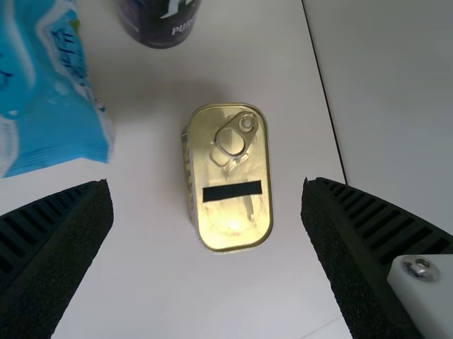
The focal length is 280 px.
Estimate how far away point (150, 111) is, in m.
0.212
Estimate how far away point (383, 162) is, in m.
0.222
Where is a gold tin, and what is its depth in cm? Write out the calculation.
Position in the image: (233, 217)
Opposite edges: (222, 104), (232, 251)
Size in the image = √((232 − 222)² + (251 − 104)²) = 147 px
Physical size ≈ 8.7 cm
Distance from the camera = focal length × physical size ÷ size in the image = 280 × 8.7 ÷ 147 = 16.6 cm
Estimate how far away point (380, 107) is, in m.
0.210
